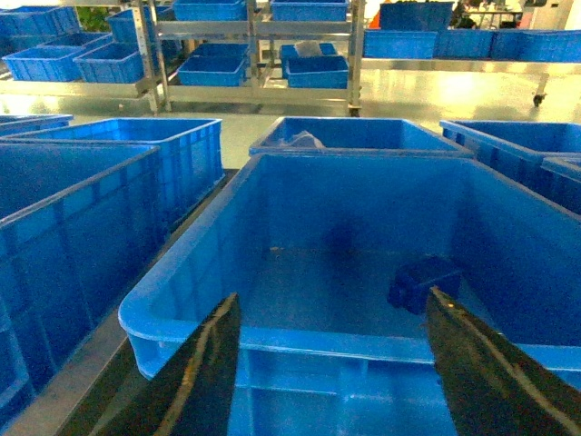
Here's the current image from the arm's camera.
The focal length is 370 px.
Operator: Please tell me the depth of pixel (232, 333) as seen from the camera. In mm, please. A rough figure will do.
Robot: That's 93 millimeters.
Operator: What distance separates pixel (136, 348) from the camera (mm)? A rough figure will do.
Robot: About 179 millimeters.
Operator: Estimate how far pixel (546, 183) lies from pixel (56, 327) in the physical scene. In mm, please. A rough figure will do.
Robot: ~634 millimeters
